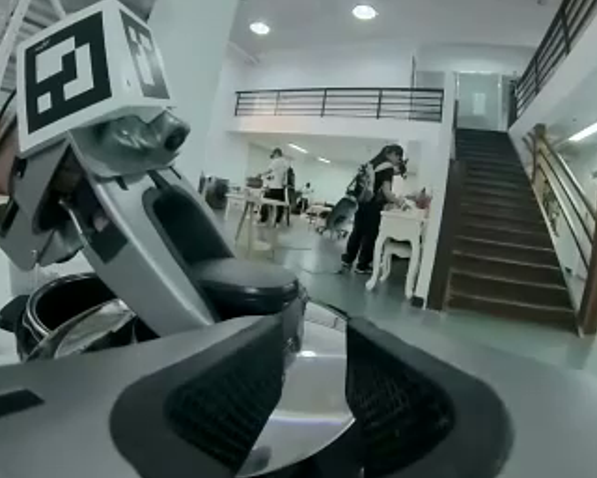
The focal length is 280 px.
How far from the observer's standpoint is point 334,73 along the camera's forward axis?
20.803ft

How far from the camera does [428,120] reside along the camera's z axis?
556.2 centimetres

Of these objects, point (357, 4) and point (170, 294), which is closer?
point (170, 294)

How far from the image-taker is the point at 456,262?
2694mm

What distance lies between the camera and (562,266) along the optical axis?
7.406ft

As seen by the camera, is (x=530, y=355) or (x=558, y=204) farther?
(x=558, y=204)

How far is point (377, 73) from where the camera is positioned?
5998 mm

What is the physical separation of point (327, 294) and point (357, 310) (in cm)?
37.0

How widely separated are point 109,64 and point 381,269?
9.552 feet

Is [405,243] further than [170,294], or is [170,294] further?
[405,243]

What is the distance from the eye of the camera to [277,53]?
679.6cm

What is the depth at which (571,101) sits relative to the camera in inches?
91.30

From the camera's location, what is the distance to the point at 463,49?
16.681 feet

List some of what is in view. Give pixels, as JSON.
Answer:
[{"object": "pot", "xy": [60, 310]}]

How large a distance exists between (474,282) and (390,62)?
591.0cm

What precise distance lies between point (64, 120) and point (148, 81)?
55 millimetres

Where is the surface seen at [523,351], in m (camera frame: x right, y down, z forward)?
(1.481, 0.832, 1.584)

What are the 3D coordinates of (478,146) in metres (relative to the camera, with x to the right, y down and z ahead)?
(3.404, -1.629, 4.515)
